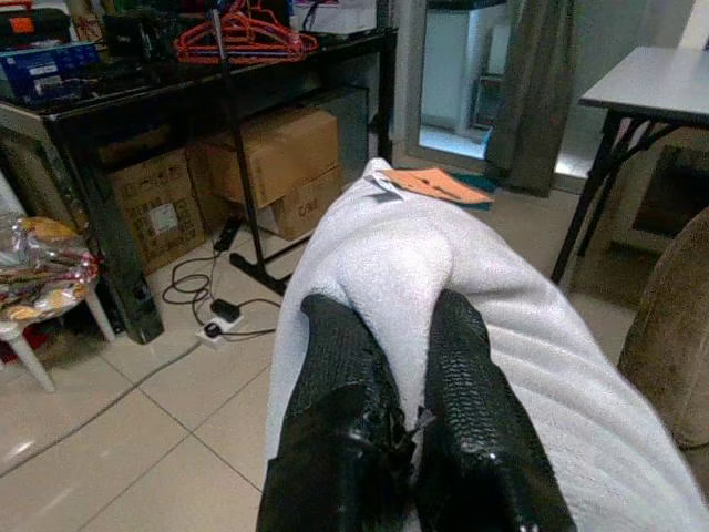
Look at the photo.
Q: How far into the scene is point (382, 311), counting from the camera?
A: approx. 2.9 in
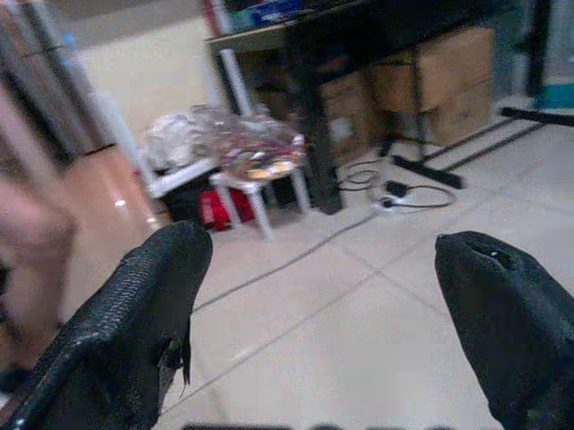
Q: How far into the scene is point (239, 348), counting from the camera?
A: approx. 38.5 in
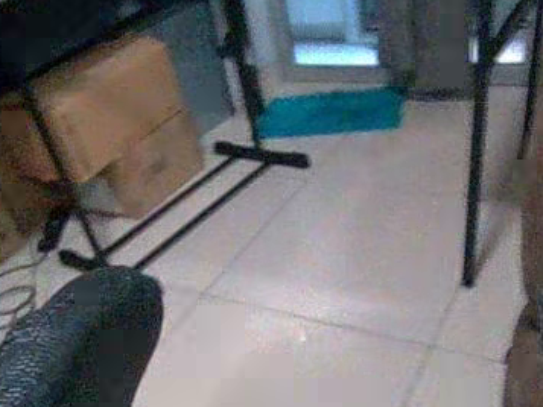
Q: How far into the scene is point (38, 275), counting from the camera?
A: approx. 63.7 in
